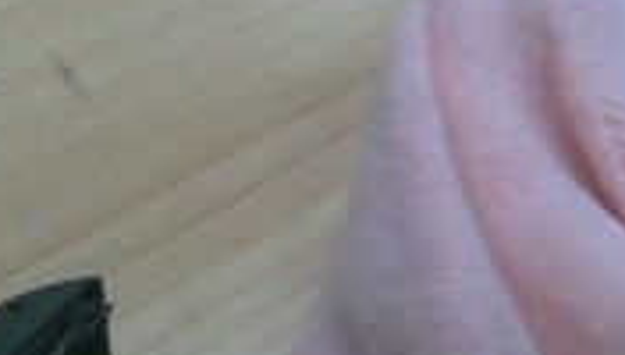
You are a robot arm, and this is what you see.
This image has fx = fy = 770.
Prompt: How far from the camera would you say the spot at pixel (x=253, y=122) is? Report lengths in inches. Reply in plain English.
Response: Measured from the camera, the spot at pixel (x=253, y=122) is 7.3 in away.

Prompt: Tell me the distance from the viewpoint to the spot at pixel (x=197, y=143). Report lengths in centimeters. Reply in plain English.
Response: The camera sees the spot at pixel (x=197, y=143) at a depth of 18.3 cm.

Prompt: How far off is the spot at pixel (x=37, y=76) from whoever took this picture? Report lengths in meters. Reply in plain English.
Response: The z-distance from the camera to the spot at pixel (x=37, y=76) is 0.194 m.

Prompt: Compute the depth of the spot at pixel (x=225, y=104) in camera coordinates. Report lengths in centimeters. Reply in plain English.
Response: From the viewpoint of this photo, the spot at pixel (x=225, y=104) is 18.9 cm away.

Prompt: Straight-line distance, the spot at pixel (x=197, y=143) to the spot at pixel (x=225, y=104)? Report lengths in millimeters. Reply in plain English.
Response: The estimated distance from the spot at pixel (x=225, y=104) to the spot at pixel (x=197, y=143) is 13 mm.

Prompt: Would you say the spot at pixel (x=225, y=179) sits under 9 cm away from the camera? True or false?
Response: false

